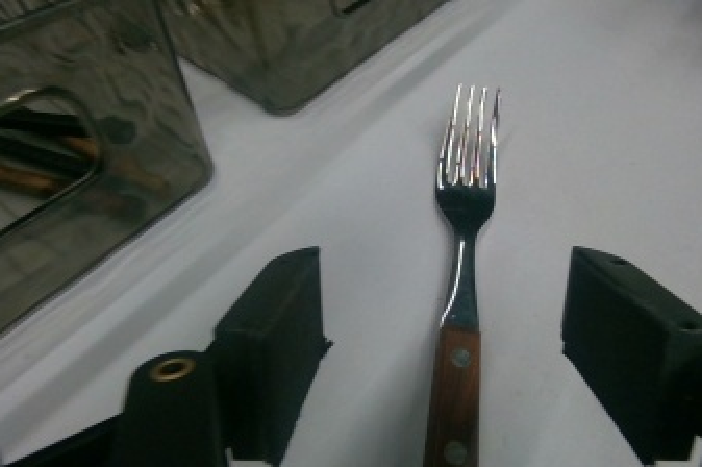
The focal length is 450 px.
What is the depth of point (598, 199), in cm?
18.8
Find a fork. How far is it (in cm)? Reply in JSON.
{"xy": [467, 159], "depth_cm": 19.3}
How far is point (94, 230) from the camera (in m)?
0.142
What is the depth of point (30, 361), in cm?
13.3
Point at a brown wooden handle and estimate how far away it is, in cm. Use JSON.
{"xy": [450, 432], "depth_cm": 12.5}
